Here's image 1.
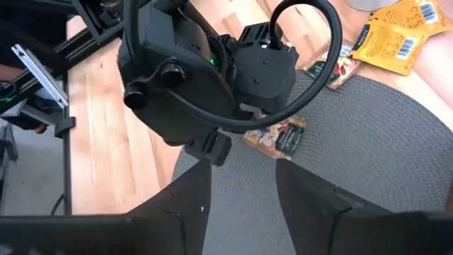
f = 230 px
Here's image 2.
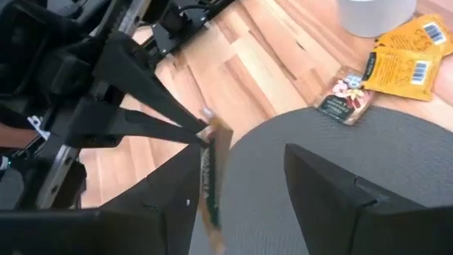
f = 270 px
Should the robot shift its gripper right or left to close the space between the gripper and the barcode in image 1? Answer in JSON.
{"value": "right"}
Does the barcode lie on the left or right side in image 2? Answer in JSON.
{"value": "right"}
